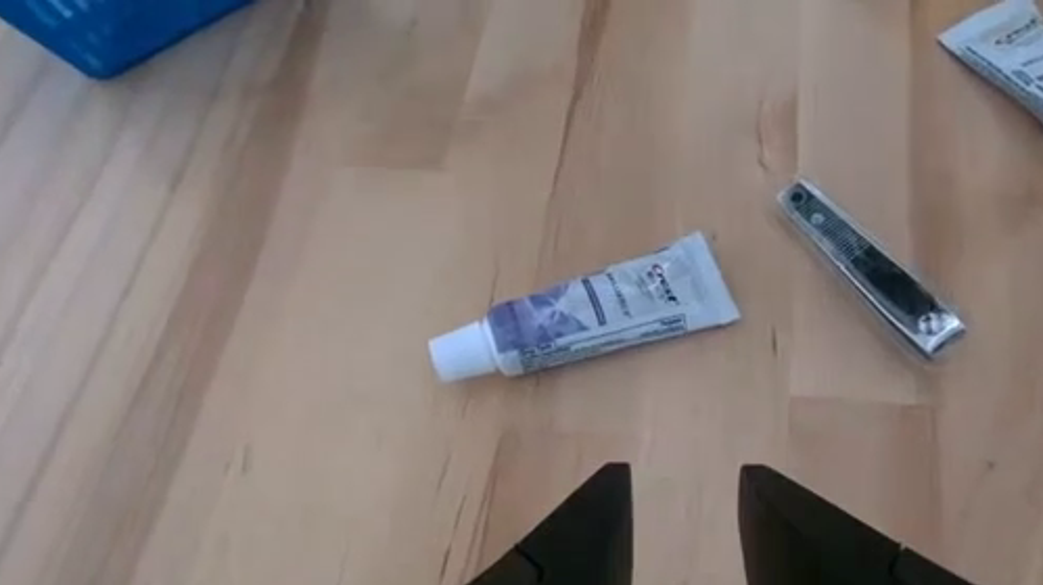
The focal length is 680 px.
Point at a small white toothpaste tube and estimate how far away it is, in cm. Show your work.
Position in the image: (655, 299)
Endpoints: (439, 376), (719, 276)
Span in pixels = √((719 - 439)² + (376 - 276)²) = 297 px
Real span ≈ 10.0 cm
Distance from the camera = focal length × real span / span in pixels = 680 × 10.0 / 297 = 22.9 cm
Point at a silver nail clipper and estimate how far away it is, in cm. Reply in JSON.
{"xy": [920, 316], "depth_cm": 21.2}
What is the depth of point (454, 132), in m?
0.28
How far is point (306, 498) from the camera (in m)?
0.22
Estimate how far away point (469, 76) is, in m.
0.29
